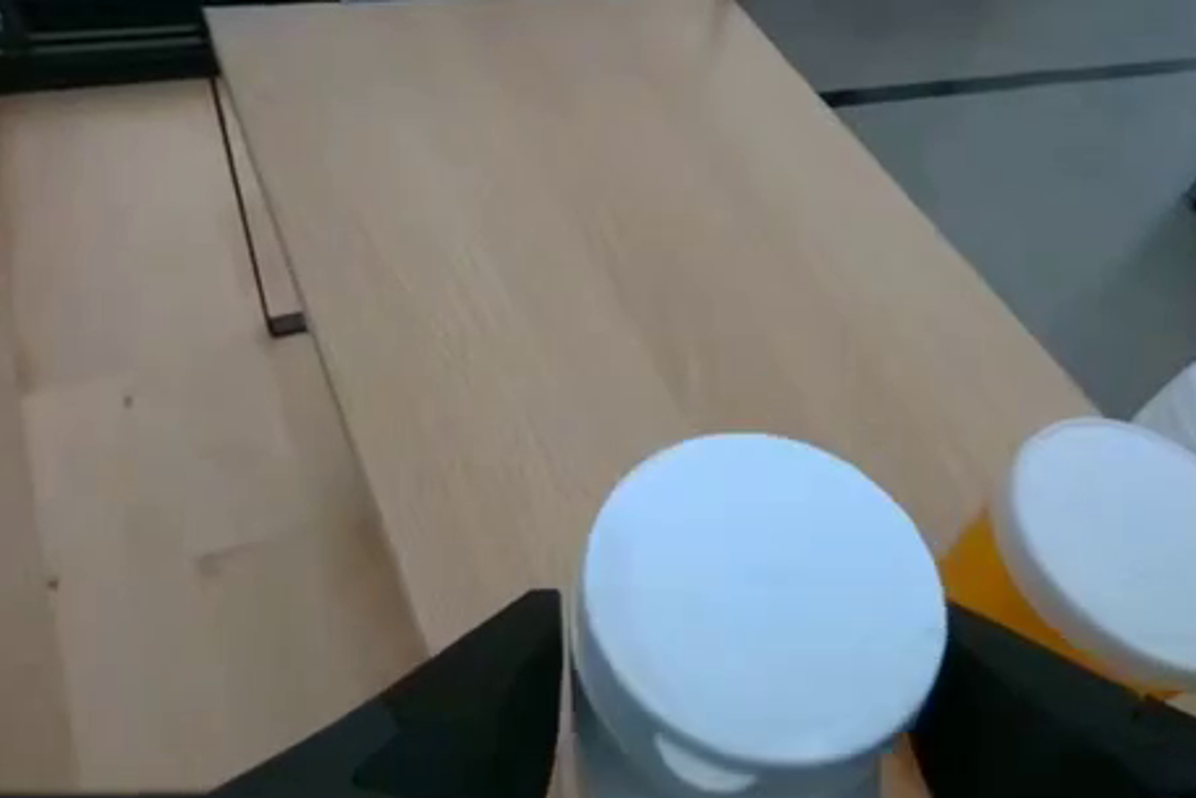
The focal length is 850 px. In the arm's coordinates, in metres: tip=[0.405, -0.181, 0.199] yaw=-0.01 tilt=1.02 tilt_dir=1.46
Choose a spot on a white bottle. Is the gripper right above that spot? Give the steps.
White bottle: at (760, 652)
Spot straight below the gripper: (728, 620)
Offset right in the image ≈ -0.005 m (measured parallel to the ground, though from here the point appears right of the landing spot)
Offset up in the image ≈ -0.017 m
Image right, in the arm's axes = (cos(yaw), sin(yaw)) = (cos(-0.01), sin(-0.01)) = (1.000, -0.010)
Image up, in the arm's axes = (-sin(yaw), cos(yaw)) = (0.010, 1.000)
Move = offset right · image right + offset up · image up = -0.005 · (1.000, -0.010) + (-0.017) · (0.010, 1.000) = (-0.005, -0.017) m
New position = tip + move = (0.405, -0.181) + (-0.005, -0.017) = (0.400, -0.198) m
Distance to move = √((-0.005)² + (-0.017)²) = 0.018 m
Lined up (within 0.02 m)? 0.018 < 0.02, so yes
